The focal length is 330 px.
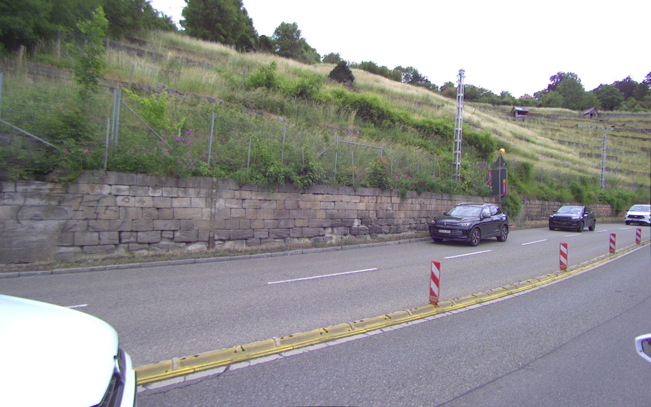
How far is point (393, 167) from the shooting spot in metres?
15.7

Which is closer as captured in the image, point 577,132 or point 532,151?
point 532,151

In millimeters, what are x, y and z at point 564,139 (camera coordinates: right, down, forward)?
(47875, -12917, 67632)

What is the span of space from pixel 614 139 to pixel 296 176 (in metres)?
89.1

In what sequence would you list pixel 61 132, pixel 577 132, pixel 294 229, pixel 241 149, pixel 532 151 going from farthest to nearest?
pixel 577 132
pixel 532 151
pixel 241 149
pixel 294 229
pixel 61 132

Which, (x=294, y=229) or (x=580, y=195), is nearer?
(x=294, y=229)

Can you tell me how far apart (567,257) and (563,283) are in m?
3.22

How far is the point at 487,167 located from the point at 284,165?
1522 cm

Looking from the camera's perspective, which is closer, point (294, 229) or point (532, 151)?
point (294, 229)

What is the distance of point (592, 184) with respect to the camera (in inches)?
1318

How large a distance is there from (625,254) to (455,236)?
590 centimetres

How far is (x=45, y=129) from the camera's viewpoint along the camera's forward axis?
8.41 meters

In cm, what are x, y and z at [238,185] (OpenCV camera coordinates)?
(-273, -62, 1017)

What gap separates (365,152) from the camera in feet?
55.2

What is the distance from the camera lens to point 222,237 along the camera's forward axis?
1010 cm

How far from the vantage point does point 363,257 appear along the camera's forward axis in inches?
383

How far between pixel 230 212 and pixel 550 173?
3420 cm

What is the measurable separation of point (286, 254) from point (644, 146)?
8776 centimetres

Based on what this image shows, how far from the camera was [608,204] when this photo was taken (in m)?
35.4

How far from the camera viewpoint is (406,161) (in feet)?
49.2

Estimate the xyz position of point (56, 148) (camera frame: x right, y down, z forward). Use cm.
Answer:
(-653, -134, 804)

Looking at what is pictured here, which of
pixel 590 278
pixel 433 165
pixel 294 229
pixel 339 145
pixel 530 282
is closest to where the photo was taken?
pixel 530 282

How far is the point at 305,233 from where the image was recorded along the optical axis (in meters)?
11.5
